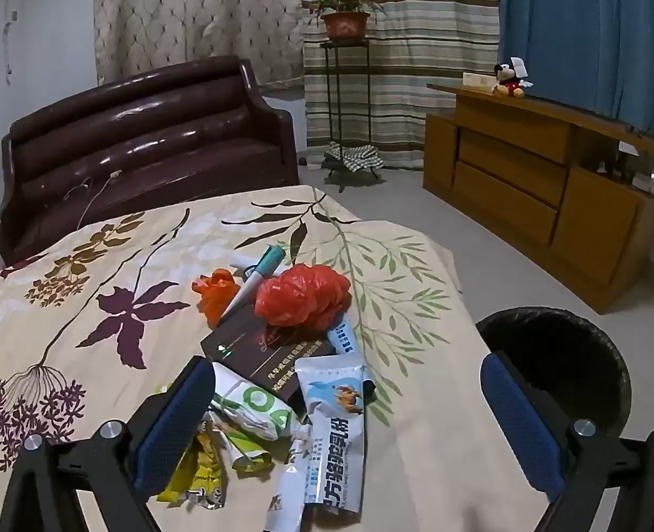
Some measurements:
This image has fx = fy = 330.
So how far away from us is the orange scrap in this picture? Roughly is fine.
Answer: 0.26 m
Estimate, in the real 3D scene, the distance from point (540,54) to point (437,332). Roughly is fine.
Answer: 1.91 m
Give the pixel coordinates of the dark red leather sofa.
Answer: (144,149)
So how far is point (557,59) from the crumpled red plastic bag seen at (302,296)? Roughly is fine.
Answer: 1.91 m
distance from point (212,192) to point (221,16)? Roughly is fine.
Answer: 1.39 m
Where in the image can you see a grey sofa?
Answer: Can't see any grey sofa
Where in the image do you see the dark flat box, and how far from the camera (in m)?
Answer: (262,355), 0.22 m
